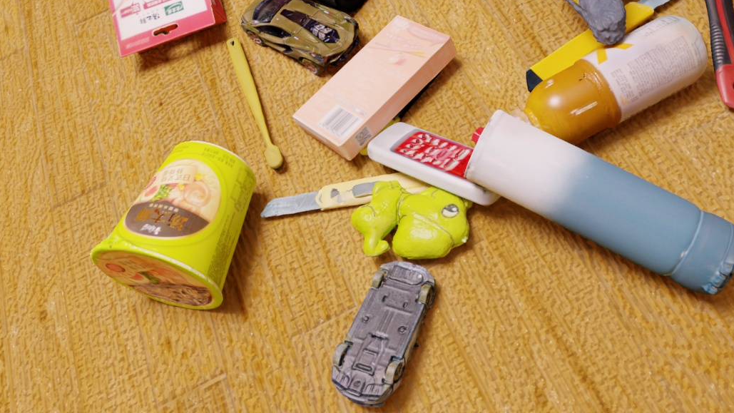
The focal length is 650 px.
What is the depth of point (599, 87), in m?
0.553
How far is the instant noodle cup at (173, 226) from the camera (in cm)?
58.1
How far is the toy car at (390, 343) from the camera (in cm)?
53.2
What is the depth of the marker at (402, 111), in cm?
65.1
